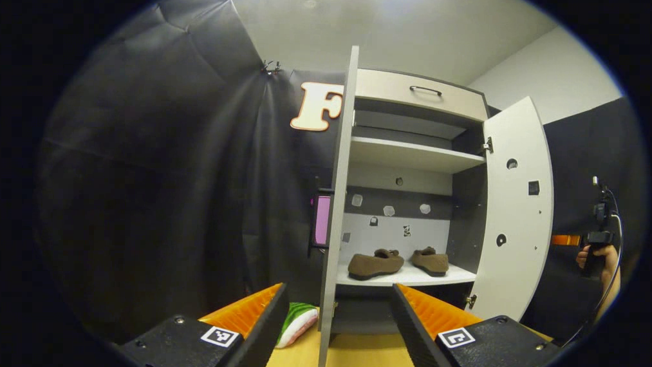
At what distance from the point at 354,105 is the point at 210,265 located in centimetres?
74.3

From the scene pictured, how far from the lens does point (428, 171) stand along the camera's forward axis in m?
0.77

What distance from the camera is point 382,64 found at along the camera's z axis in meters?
1.74

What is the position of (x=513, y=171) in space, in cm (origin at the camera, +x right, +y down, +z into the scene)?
(48.9, -4.7, 37.2)

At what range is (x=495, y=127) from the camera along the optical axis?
45.2 centimetres

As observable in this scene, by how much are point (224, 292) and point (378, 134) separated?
0.91 m

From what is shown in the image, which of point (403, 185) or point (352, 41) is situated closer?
point (403, 185)

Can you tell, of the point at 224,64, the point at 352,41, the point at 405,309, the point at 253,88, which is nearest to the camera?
the point at 405,309

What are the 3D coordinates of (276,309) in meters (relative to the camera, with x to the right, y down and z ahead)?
(-0.034, 0.090, 0.106)

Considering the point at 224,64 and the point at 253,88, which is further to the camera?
the point at 253,88

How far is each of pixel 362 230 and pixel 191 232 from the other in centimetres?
59.1

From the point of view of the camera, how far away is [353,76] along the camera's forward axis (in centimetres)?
31.8

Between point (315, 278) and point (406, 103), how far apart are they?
0.86 metres

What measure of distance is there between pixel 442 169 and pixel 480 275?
1.562ft

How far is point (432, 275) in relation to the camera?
1.649ft

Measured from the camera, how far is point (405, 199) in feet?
2.49

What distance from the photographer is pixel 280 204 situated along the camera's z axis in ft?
2.83

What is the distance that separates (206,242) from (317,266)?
0.49 metres

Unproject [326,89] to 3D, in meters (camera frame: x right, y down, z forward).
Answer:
(-0.004, -0.528, 0.916)

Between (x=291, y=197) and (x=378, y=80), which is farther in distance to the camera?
(x=291, y=197)

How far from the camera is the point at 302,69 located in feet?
3.20

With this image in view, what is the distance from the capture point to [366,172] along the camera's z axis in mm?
783

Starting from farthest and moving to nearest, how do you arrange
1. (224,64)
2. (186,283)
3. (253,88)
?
(253,88), (224,64), (186,283)
